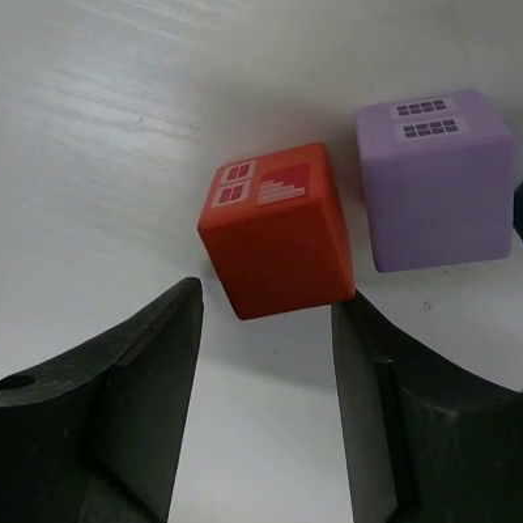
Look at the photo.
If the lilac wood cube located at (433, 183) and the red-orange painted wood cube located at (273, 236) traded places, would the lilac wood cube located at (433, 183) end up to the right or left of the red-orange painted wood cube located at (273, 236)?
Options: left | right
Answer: left
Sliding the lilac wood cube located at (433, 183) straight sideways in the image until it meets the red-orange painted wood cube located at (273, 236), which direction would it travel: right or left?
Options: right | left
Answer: left
